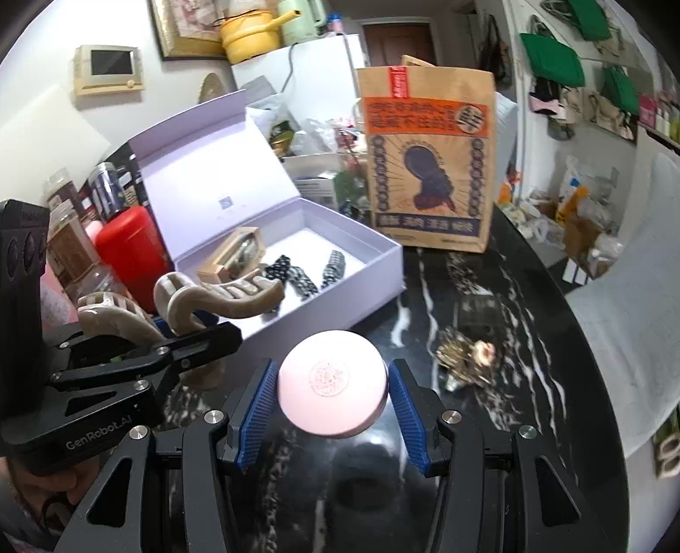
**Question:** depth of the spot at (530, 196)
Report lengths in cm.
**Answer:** It's roughly 159.9 centimetres from the lens.

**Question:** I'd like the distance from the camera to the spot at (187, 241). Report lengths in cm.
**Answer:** Somewhere near 34.6 centimetres.

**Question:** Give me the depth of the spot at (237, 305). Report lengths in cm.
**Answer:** That's 13.7 centimetres.

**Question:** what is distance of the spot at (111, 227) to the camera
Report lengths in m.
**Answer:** It's 0.272 metres away.

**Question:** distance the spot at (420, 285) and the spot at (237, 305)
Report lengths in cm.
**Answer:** My estimate is 21.7 centimetres.

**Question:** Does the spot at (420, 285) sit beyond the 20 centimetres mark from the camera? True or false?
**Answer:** True.

